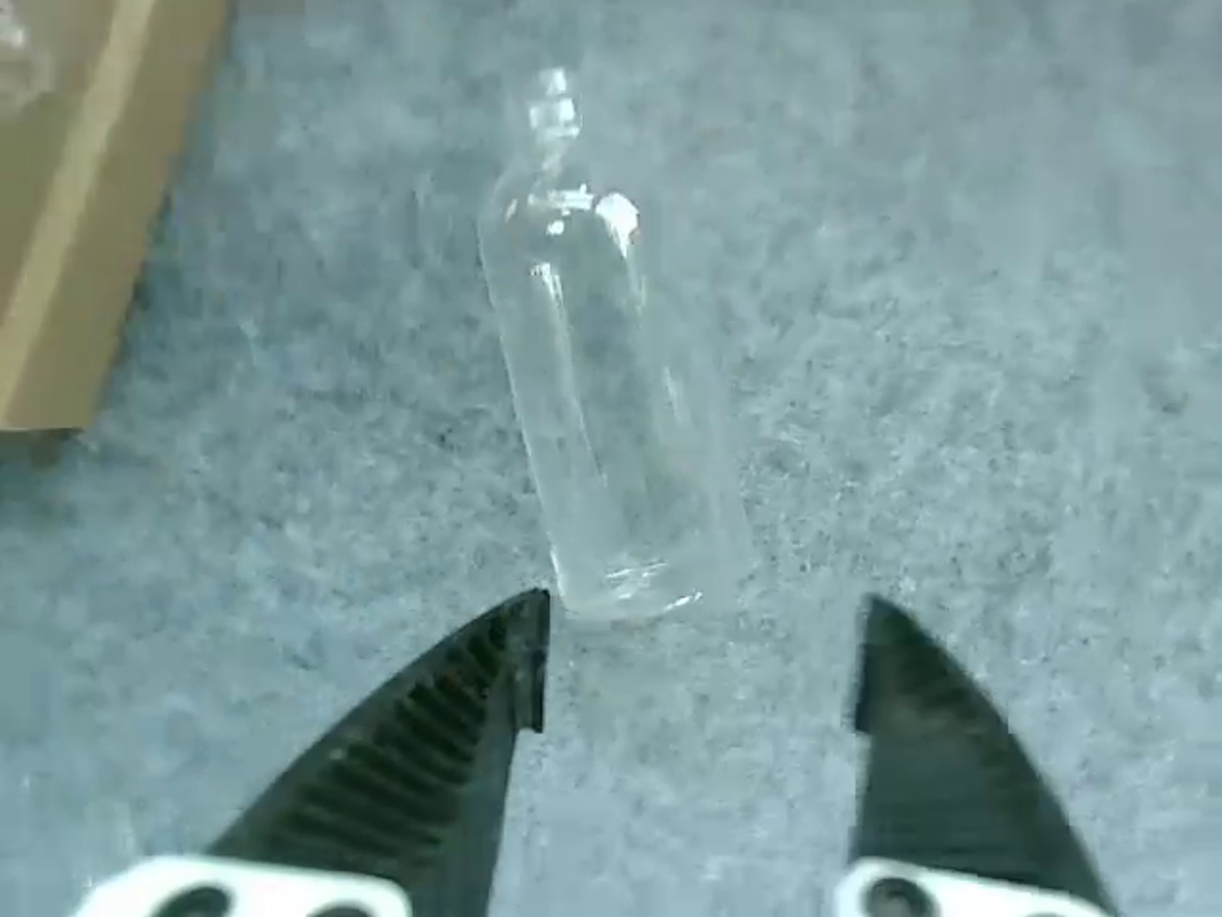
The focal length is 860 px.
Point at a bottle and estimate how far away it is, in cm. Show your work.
Location: (608, 362)
Opposite edges: (544, 70), (666, 611)
Size in pixels = √((666 - 544)² + (611 - 70)²) = 555 px
Actual size ≈ 12.9 cm
Depth = focal length · actual size / size in pixels = 860 · 12.9 / 555 = 20.0 cm
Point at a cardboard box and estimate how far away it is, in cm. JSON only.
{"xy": [86, 153], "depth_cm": 14.5}
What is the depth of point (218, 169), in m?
0.18
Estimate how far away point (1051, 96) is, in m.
0.23
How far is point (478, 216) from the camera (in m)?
0.20
